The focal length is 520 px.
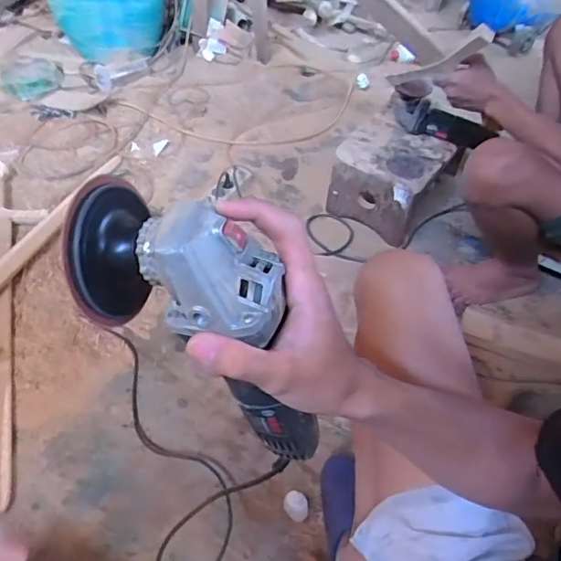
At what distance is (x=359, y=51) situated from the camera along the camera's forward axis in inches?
76.92

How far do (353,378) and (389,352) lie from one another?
0.795 feet

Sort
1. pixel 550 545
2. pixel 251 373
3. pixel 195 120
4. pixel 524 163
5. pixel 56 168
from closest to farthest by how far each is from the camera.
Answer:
pixel 251 373, pixel 550 545, pixel 524 163, pixel 56 168, pixel 195 120

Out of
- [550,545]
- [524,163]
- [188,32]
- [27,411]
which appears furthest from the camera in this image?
[188,32]

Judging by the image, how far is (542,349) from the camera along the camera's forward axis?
110.8cm

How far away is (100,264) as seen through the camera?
318 millimetres

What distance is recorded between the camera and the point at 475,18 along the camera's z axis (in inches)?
82.94

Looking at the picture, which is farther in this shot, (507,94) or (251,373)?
(507,94)

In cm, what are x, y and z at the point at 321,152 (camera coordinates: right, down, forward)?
(12.2, -38.6, 156.0)

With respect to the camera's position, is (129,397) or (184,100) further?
(184,100)

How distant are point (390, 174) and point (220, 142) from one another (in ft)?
1.975

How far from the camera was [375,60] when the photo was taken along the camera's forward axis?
1.905 metres

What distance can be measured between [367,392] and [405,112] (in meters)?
1.065

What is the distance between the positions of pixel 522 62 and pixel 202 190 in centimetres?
146.4

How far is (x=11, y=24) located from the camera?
2.112 m

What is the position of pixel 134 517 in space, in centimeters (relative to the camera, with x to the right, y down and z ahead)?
(-24.5, 39.9, 87.3)

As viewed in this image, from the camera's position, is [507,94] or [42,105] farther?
[42,105]

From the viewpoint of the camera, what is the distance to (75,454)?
92.9 centimetres

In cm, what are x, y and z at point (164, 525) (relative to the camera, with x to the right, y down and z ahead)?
(-19.6, 41.4, 87.5)

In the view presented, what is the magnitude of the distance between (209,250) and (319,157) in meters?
1.314

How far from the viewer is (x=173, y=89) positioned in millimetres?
1752

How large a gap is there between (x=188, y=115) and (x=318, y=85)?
0.475 metres

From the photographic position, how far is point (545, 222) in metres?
0.949
